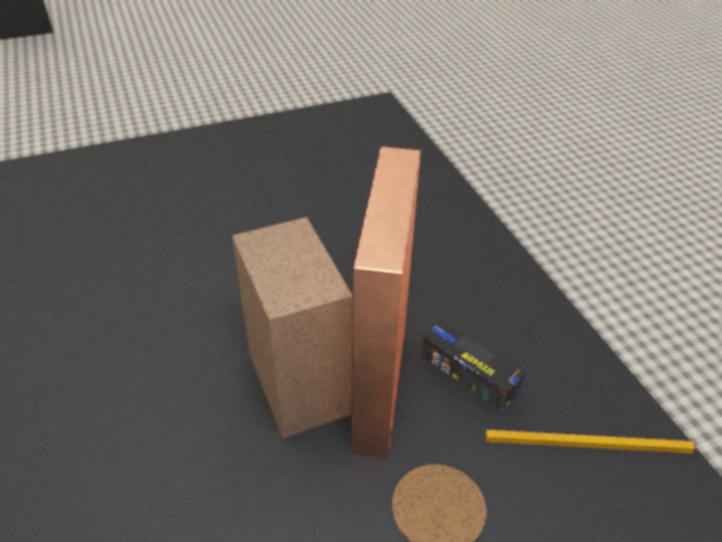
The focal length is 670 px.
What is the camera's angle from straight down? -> 47°
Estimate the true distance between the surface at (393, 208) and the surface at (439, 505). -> 29 cm
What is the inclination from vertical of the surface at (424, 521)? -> 90°
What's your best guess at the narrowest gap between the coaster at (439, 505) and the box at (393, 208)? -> 3 cm
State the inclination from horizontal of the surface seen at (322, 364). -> 90°
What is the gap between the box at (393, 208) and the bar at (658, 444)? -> 10 cm
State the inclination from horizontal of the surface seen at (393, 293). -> 90°
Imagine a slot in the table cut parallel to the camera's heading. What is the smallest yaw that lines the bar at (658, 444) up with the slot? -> 88°
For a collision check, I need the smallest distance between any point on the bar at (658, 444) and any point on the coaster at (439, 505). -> 5 cm
